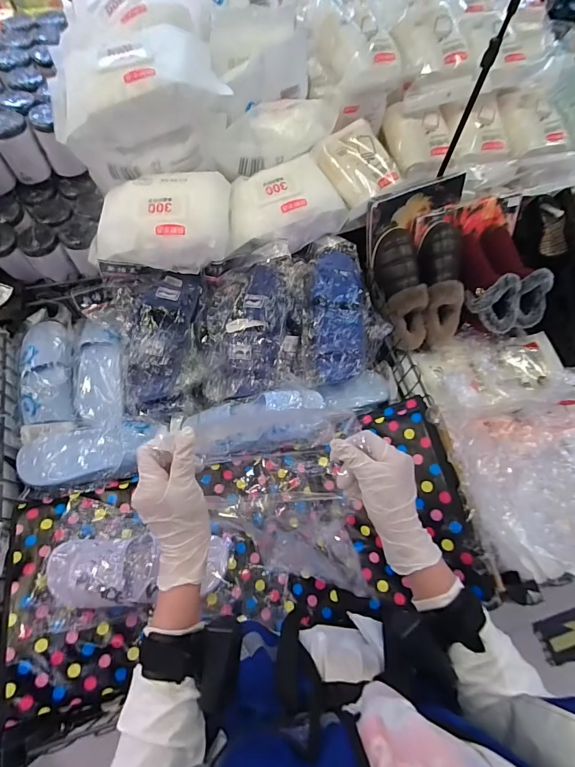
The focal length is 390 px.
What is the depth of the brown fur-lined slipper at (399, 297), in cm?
92.6
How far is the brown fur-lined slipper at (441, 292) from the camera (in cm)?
94.3
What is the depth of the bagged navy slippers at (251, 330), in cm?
85.4
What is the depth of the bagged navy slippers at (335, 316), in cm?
85.9
